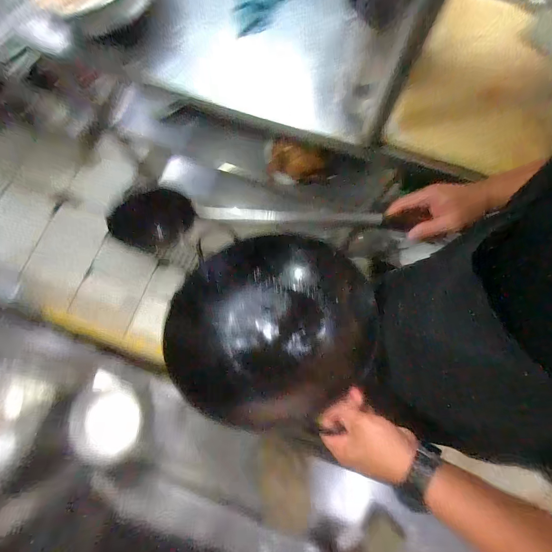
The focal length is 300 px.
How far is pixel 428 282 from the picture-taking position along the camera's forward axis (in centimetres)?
49.2

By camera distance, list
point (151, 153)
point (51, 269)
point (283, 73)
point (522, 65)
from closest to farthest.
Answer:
point (522, 65) < point (283, 73) < point (151, 153) < point (51, 269)

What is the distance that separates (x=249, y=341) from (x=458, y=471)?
38.3 cm

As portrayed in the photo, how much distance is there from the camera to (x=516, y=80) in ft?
2.218

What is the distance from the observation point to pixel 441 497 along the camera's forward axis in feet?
0.988

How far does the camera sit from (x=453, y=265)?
1.534 feet

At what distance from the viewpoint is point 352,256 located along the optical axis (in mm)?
533

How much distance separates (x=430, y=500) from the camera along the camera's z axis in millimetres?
303

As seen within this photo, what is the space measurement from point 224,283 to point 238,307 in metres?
0.060

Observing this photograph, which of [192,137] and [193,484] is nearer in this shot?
[193,484]

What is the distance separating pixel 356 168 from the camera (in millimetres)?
622

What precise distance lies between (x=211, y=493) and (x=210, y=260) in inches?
19.13

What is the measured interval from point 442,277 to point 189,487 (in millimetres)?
637

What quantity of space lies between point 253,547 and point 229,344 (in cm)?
40.1

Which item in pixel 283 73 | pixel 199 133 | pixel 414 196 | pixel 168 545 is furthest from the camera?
pixel 199 133

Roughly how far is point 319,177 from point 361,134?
11.8 cm

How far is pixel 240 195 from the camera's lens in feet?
3.847

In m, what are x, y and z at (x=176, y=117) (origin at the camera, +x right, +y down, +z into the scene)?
(-0.313, -0.500, 0.951)

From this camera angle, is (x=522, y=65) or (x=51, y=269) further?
(x=51, y=269)

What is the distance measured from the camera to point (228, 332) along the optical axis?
0.604 m

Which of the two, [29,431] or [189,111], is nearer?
[29,431]

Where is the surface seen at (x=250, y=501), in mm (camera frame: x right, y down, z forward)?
(-52, 464, 611)

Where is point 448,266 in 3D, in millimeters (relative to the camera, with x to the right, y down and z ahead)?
(274, -15, 473)
